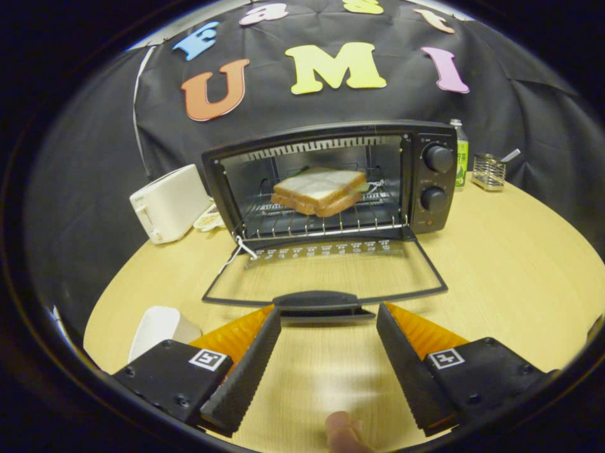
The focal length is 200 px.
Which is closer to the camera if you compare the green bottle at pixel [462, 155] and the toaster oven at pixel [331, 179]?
the toaster oven
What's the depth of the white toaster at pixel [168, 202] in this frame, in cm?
38.9 cm
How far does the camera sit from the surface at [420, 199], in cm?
22.9 cm
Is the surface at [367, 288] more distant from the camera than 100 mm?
yes
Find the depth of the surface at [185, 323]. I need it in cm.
16.2 cm
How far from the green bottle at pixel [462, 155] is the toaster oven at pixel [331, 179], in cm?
34.0 cm
